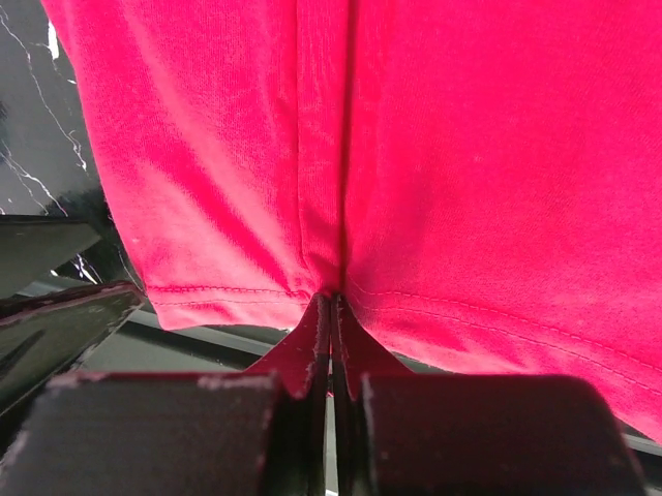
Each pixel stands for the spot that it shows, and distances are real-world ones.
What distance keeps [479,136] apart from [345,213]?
43 mm

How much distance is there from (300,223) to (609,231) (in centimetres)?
8.2

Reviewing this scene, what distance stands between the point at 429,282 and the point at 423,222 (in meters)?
0.021

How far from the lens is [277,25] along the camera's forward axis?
9.4 centimetres

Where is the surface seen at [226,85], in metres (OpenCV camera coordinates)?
(-0.029, -0.045, 0.108)

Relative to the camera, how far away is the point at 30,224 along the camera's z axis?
159mm

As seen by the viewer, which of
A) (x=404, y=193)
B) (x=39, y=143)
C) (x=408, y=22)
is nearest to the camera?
(x=408, y=22)

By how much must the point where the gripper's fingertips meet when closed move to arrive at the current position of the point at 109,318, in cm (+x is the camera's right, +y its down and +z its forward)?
(-8.4, 0.6, 0.3)

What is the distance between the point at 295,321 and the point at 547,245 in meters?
0.095

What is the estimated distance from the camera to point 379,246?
12.2cm

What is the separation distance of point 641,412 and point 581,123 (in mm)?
92

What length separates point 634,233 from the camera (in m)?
0.096

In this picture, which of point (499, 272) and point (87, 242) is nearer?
point (499, 272)

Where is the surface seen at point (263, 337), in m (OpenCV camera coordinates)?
(-0.036, 0.043, 0.205)

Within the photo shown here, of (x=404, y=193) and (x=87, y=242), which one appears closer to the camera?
(x=404, y=193)

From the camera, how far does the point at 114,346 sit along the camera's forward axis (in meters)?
0.269

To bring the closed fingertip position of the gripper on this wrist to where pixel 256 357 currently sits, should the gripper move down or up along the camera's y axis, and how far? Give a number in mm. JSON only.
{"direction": "down", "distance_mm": 37}

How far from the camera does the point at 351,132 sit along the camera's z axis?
0.345ft

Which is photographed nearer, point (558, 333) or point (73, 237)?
point (558, 333)

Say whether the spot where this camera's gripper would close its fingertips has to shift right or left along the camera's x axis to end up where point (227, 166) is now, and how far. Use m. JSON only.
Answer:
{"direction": "left", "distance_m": 0.031}

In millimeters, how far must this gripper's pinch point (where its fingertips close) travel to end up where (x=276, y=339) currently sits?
62

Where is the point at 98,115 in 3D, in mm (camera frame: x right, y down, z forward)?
(-74, -43, 125)

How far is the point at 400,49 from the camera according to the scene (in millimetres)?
90

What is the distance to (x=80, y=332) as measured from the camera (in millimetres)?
145

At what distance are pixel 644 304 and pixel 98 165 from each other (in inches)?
6.73

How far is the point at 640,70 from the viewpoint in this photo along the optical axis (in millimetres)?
79

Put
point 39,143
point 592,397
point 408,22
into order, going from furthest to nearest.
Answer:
1. point 39,143
2. point 408,22
3. point 592,397
